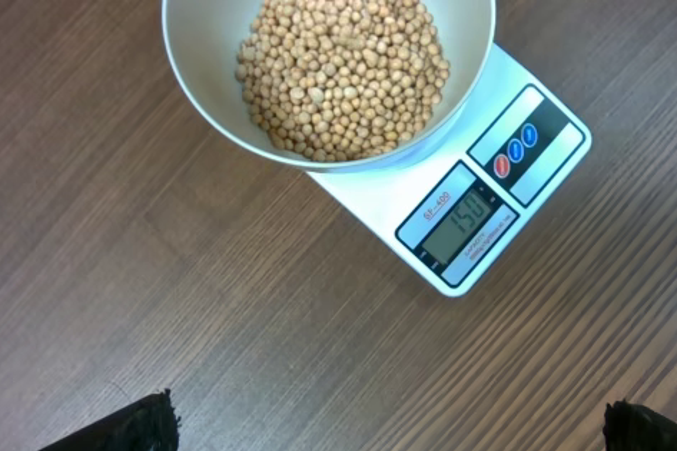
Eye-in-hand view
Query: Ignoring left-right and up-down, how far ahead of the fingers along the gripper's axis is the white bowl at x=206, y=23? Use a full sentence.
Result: Along where the gripper points, the separation between its tips and the white bowl at x=206, y=23 is 21.4 cm.
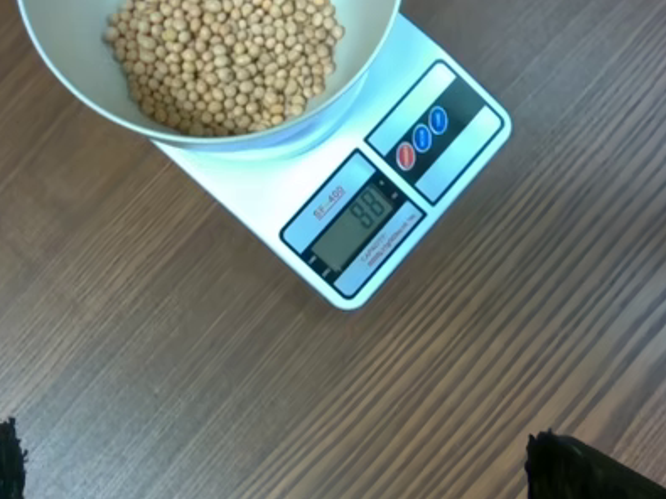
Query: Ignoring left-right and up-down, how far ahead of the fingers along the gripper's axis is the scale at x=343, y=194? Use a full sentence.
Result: Along where the gripper points, the separation between its tips and the scale at x=343, y=194 is 22.1 cm.
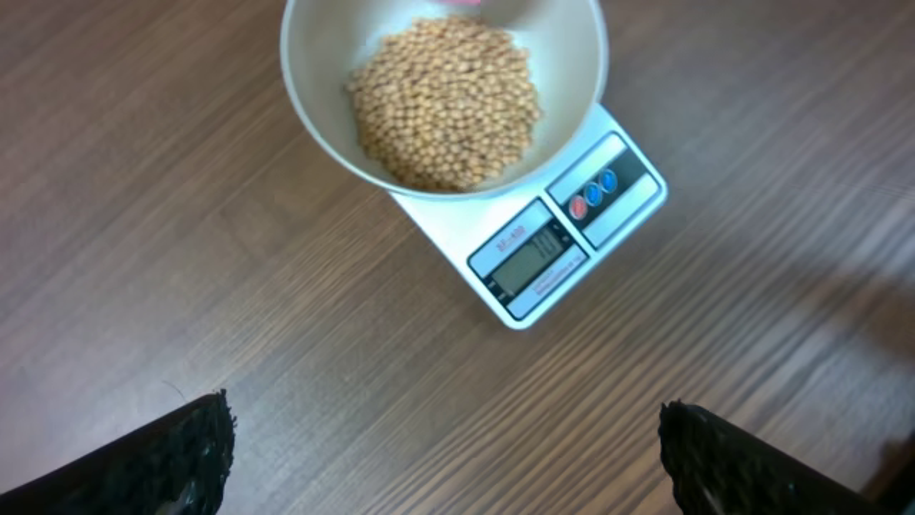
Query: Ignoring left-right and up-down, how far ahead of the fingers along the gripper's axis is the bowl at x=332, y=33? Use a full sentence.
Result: Along where the gripper points, the separation between its tips and the bowl at x=332, y=33 is 23.7 cm.
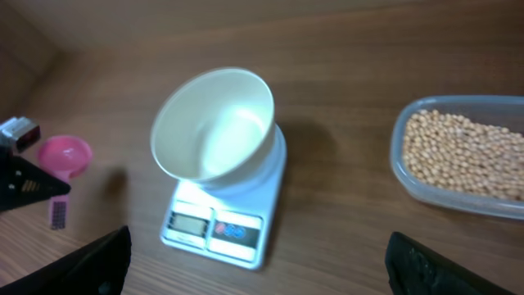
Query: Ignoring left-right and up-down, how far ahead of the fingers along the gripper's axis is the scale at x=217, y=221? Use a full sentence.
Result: Along where the gripper points, the separation between its tips and the scale at x=217, y=221 is 20.5 cm.
